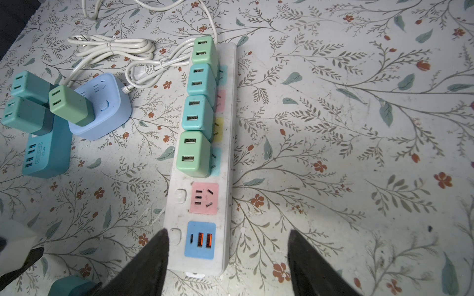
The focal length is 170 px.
Looking through the camera, which side of the white power strip at pixel [228, 154] does the teal strip at pixel [46, 154] not sit on, left or right? right
Reading this photo right to left, which comes first, the white power strip at pixel [228, 154] or the light-blue socket cube at pixel [108, 107]? the white power strip
Suppose two copies of the teal strip at pixel [46, 154] slid sideways at the same speed in opposite directions. Which way, left or right, is the one that exits the photo last going? right
If the photo is cropped starting at the upper edge, would the light-blue socket cube at pixel [108, 107] be removed before the teal strip at pixel [46, 154]? yes
